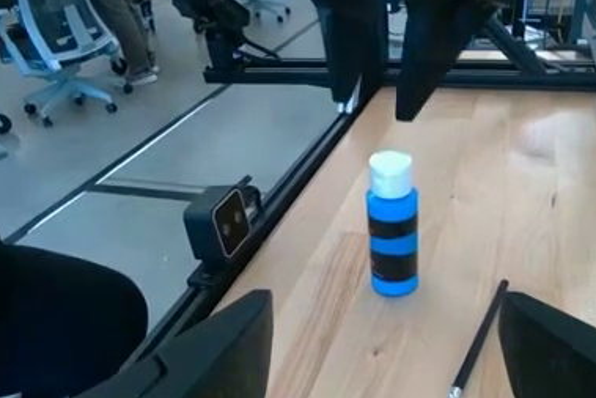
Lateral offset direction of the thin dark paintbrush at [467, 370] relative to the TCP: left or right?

right

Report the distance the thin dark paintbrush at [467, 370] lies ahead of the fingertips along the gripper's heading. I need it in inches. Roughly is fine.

6 inches

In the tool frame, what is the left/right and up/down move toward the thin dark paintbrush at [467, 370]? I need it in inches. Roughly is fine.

right: 2 inches / down: 5 inches

